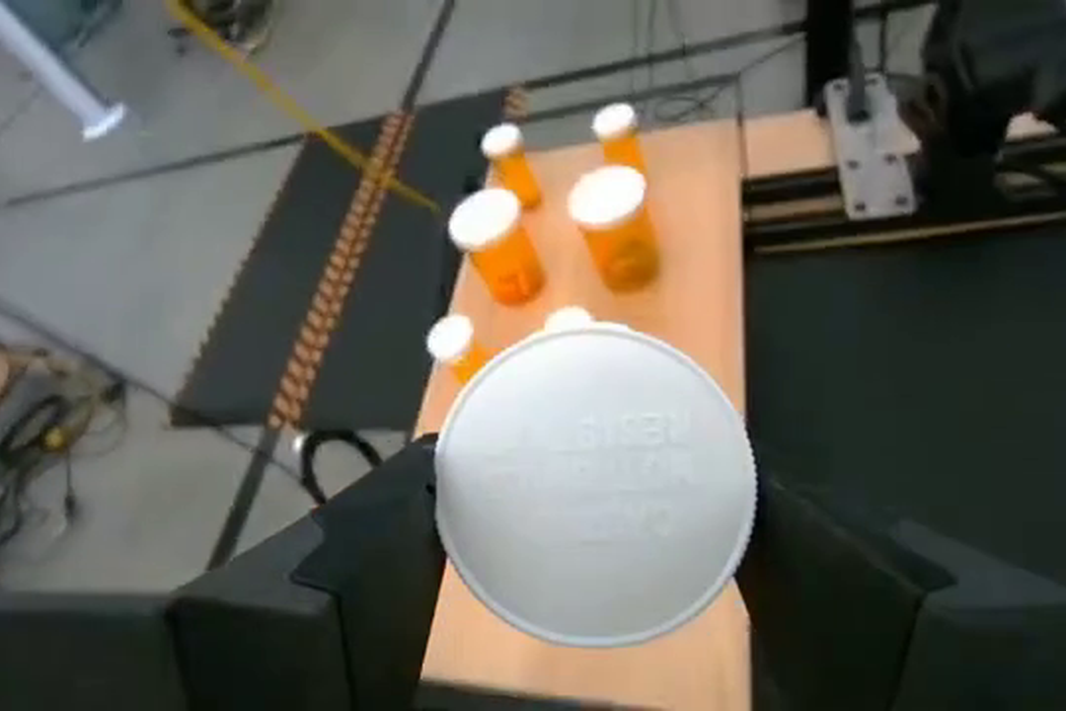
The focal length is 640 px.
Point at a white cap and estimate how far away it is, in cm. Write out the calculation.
Pixel: (607, 194)
Edges: (569, 197), (642, 197)
Apparent size = 642 - 569 = 73 px
True size ~ 4.4 cm
Distance from the camera = focal length * true size / apparent size = 640 * 4.4 / 73 = 38.6 cm
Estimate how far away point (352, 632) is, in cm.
6.4
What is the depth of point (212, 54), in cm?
390.3
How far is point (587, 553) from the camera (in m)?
0.093
